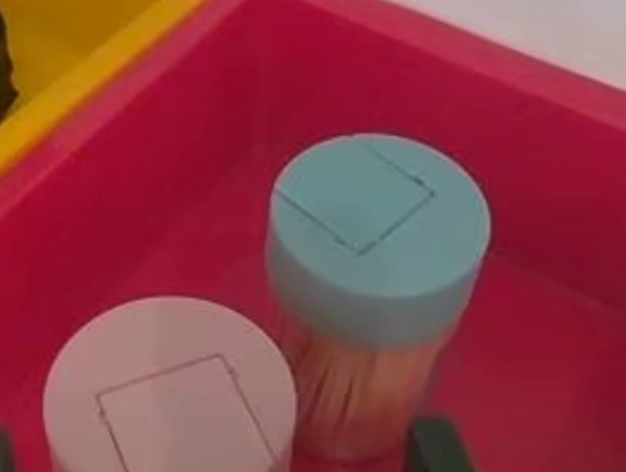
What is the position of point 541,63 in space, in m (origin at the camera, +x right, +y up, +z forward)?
(0.068, 0.052, 0.299)

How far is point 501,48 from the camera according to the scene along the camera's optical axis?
0.998 feet

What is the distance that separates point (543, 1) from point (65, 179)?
0.153 metres

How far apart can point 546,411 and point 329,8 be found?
5.68 inches

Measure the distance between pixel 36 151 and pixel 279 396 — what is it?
0.120 metres

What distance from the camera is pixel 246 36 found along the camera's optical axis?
0.325m

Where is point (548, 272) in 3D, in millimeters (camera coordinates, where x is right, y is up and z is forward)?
(77, -12, 330)

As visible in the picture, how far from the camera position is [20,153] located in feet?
0.876

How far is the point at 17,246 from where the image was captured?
263mm

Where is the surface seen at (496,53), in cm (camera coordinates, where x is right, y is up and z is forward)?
(5.5, 5.6, 30.2)

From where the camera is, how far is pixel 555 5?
11.65 inches

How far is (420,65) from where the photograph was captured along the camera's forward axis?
1.004 feet

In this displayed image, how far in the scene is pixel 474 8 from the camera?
1.023 ft

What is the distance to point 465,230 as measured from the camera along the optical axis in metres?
0.227

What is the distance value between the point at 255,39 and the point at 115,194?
7.9 centimetres

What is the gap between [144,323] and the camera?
201 mm
